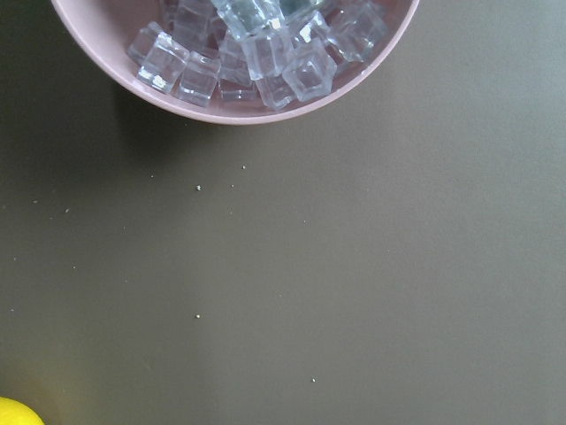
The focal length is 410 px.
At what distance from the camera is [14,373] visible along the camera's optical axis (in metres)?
0.318

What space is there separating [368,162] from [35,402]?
0.323m

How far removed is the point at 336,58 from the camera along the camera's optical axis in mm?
236

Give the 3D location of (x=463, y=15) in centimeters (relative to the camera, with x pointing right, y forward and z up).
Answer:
(13.8, 31.2, 15.0)

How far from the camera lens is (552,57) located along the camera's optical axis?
1.049 feet

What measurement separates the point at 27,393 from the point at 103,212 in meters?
0.157

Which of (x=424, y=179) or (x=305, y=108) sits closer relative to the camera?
(x=305, y=108)

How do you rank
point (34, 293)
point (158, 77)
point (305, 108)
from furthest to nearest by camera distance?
point (34, 293), point (158, 77), point (305, 108)

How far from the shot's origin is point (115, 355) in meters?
0.322

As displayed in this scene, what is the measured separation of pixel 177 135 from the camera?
30.8 cm

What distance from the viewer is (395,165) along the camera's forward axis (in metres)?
0.320

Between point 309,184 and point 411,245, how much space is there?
9.6 cm

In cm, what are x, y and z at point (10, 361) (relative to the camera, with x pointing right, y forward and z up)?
(-21.4, 31.7, -11.7)

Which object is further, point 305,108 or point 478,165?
point 478,165

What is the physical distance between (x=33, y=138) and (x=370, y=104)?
0.835ft

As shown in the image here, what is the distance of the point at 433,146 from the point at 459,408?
0.723 ft

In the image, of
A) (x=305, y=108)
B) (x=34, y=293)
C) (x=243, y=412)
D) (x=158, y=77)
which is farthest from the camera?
(x=243, y=412)

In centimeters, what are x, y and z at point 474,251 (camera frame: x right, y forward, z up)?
(15.4, 33.1, -3.3)

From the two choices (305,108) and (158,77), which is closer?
(305,108)

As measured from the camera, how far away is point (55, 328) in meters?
0.317

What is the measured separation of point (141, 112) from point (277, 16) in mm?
133

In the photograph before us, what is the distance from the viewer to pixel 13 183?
0.304 meters

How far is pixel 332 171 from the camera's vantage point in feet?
1.042
